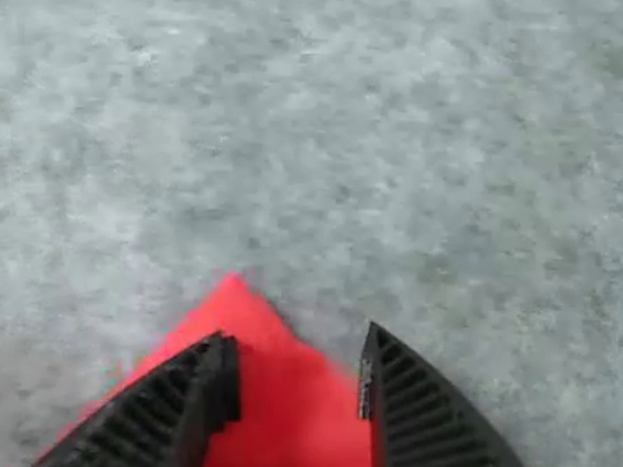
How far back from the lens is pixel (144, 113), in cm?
14.7 cm.
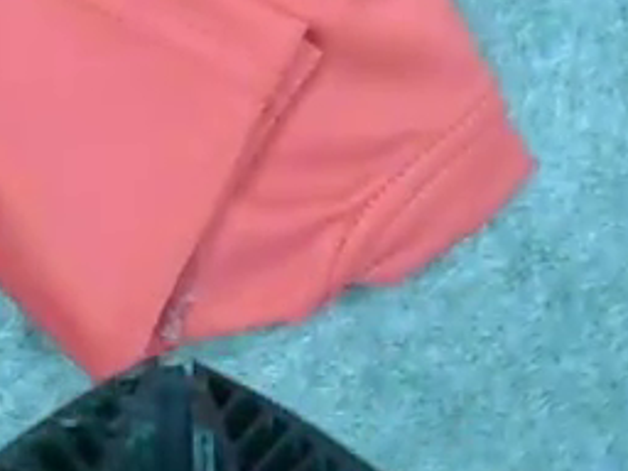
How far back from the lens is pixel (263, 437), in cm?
12.2 cm.
